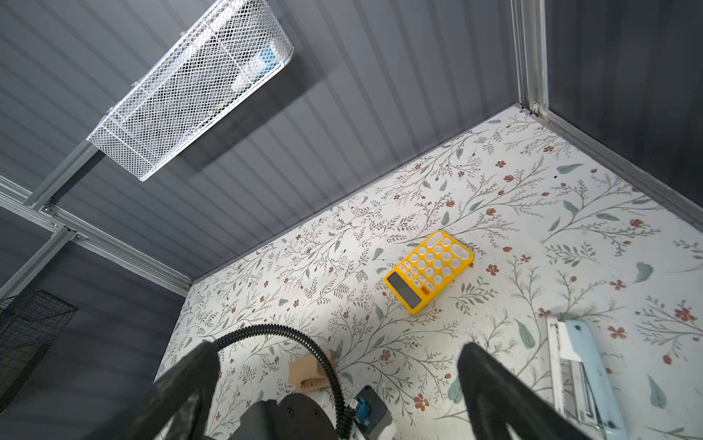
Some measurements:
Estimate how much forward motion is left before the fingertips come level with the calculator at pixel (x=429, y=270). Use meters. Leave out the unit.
0.271
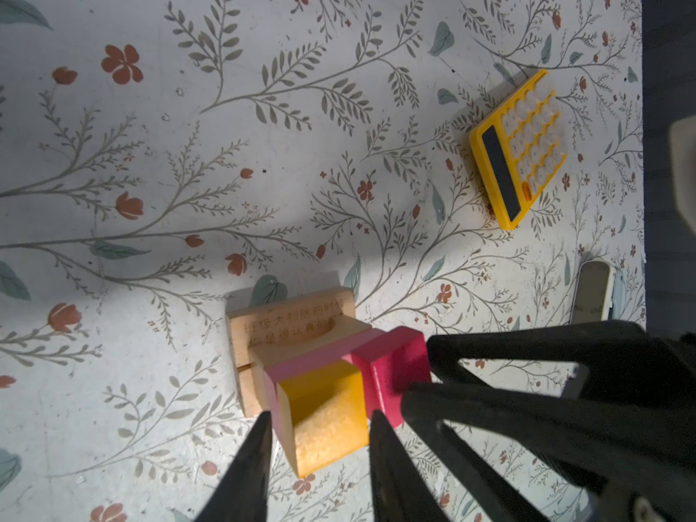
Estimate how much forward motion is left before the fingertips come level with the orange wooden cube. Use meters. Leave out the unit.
0.009
